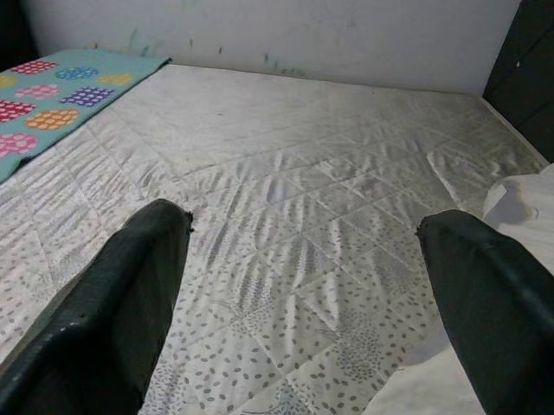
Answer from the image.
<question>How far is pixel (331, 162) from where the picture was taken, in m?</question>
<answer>Roughly 0.866 m.</answer>
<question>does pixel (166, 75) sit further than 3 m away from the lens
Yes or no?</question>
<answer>no</answer>
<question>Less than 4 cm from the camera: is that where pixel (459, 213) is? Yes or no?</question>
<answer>no</answer>
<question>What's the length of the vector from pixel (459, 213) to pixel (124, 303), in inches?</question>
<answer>3.2 in</answer>
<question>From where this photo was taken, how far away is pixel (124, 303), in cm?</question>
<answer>Around 6.1 cm.</answer>
